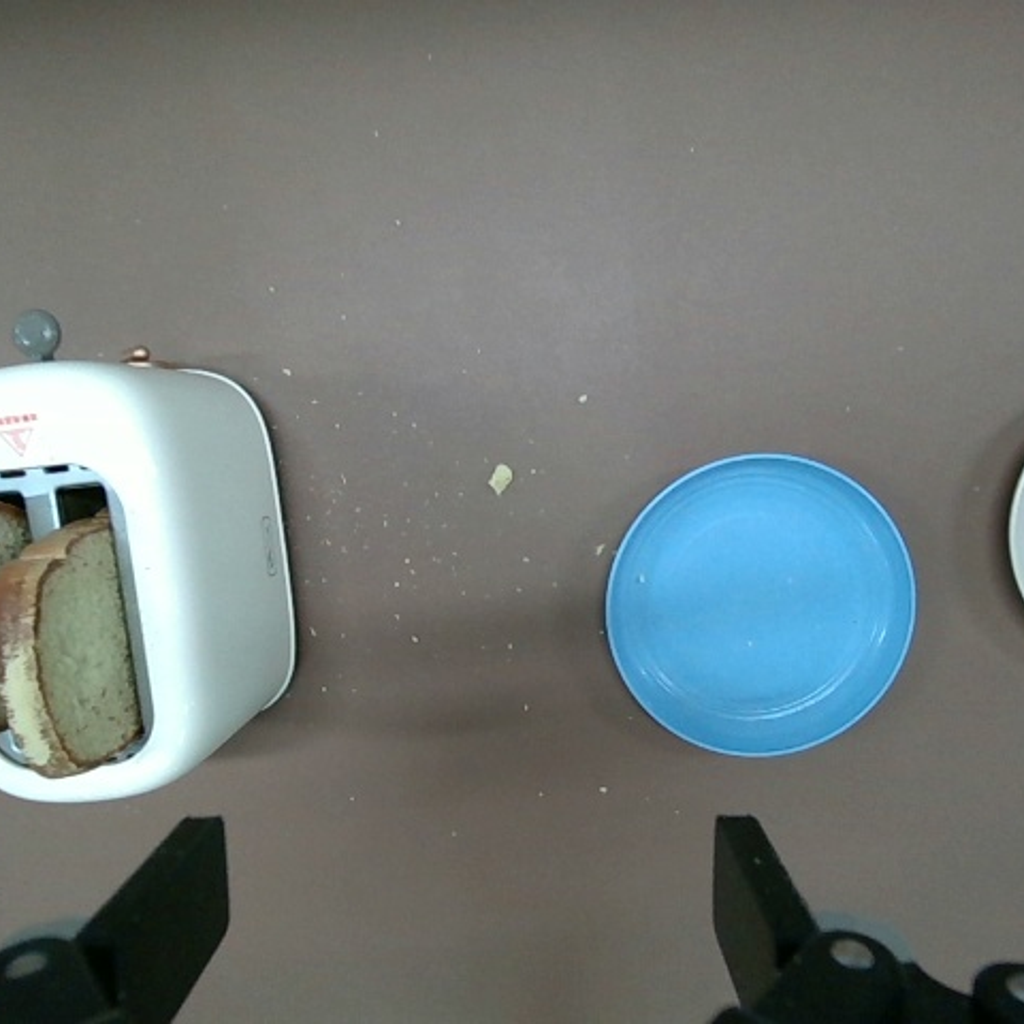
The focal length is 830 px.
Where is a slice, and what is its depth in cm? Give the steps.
Pixel: (60, 634)
Endpoints: (43, 537), (82, 771)
Size in pixels = sqrt((82 - 43)^2 + (771 - 537)^2) = 237 px
Physical size ≈ 10.4 cm
Depth = focal length * physical size / size in pixels = 830 * 10.4 / 237 = 36.4 cm
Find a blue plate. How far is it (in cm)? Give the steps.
Pixel: (762, 587)
Endpoints: (606, 604), (914, 604)
Size in pixels = 914 - 606 = 308 px
Physical size ≈ 19.8 cm
Depth = focal length * physical size / size in pixels = 830 * 19.8 / 308 = 53.4 cm
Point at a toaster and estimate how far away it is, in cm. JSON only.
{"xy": [150, 442], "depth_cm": 40.1}
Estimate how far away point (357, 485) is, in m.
0.56
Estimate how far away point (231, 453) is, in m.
0.48
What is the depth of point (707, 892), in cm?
57.9
